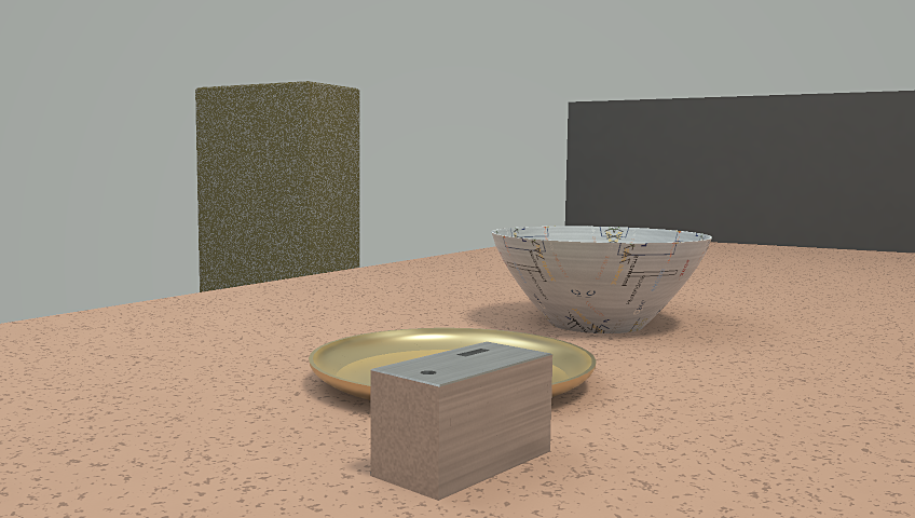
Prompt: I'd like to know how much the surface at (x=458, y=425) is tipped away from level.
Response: 90°

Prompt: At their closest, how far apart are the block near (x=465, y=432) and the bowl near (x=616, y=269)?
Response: 6.9 in

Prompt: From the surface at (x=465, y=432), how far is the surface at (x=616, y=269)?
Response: 9.5 in

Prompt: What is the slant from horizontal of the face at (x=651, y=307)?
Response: 51°

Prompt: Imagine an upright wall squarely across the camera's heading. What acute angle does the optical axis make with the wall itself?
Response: 84°

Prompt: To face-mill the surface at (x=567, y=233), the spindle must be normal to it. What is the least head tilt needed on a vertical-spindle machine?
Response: 72°

